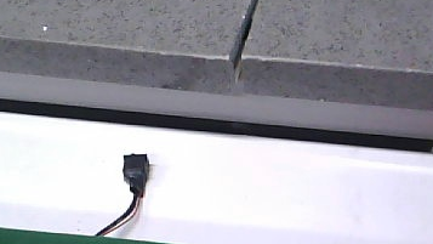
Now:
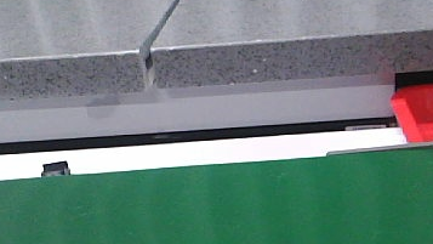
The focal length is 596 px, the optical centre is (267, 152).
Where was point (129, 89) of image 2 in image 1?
[214, 90]
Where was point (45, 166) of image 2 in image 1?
[125, 159]
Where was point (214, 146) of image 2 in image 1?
[292, 150]
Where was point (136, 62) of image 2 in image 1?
[225, 68]
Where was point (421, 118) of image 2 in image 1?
out of view
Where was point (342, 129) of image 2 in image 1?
[428, 150]
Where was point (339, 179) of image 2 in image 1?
out of view
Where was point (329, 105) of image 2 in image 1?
[420, 127]
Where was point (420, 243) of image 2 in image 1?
out of view
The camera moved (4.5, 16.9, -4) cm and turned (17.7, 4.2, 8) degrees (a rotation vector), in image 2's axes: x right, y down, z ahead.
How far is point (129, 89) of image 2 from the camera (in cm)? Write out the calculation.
Match in image 1: (214, 90)
Lens distortion: small
Corrected for the turn = (214, 90) rotated by (-17.7, -4.2, -8) degrees = (173, 287)
Parallax in y = 287 - 89 = 198 px
Pixels from centre = 287 - 152 = 135 px
Depth = (focal length * move down - pixels from centre * move ahead) / parallax = (596 * 16.9 - 135 * (-4)) / 198 = (10072.4 - (-540)) / 198 = 10612.4 / 198 = 53.6 cm
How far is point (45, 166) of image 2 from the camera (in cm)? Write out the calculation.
Match in image 1: (125, 159)
Lens distortion: small
Corrected for the turn = (125, 159) rotated by (-17.7, -4.2, -8) degrees = (84, 377)
Parallax in y = 377 - 166 = 211 px
Pixels from centre = 377 - 152 = 225 px
Depth = (focal length * move down - pixels from centre * move ahead) / parallax = (596 * 16.9 - 225 * (-4)) / 211 = (10072.4 - (-900)) / 211 = 10972.4 / 211 = 52.0 cm
